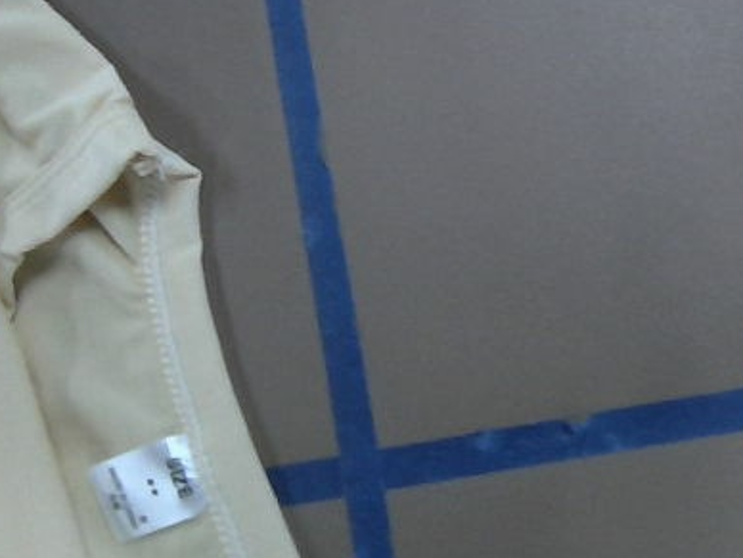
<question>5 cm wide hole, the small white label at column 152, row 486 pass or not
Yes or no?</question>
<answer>yes</answer>
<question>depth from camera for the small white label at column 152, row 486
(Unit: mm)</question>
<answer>Around 220 mm.</answer>
